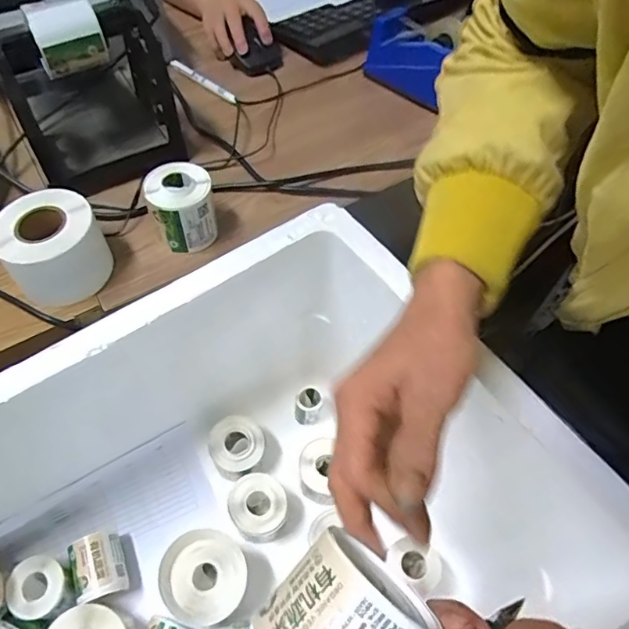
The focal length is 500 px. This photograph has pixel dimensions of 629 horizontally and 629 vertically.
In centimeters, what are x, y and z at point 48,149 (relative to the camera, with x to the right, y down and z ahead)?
(-28.2, -17.5, 51.1)

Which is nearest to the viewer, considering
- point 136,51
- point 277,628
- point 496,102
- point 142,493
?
point 277,628

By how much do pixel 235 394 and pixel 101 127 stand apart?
0.346m

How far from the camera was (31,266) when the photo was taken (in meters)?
0.387

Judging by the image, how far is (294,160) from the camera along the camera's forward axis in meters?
0.563

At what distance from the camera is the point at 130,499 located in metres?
0.591

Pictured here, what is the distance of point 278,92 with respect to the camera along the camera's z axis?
628 millimetres

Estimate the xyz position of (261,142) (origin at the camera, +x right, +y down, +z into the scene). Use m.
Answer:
(-0.062, -0.193, 0.572)

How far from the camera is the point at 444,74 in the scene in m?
0.363

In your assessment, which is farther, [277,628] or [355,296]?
[355,296]

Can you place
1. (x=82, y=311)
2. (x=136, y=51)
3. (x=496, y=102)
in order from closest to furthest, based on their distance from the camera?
(x=496, y=102) → (x=82, y=311) → (x=136, y=51)

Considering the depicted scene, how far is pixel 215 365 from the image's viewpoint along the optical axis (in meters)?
0.546

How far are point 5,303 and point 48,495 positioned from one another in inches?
8.58

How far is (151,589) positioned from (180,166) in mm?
454

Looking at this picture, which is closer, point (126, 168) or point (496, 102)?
point (496, 102)

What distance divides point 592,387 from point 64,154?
0.588 metres

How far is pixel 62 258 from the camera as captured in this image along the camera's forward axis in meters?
0.396

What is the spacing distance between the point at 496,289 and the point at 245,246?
0.733ft

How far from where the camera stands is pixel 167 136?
0.532 metres

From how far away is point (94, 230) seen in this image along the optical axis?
1.388 feet

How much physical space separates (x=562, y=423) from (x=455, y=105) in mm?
234

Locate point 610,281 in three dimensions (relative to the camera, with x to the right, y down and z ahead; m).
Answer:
(0.171, -0.018, 0.319)
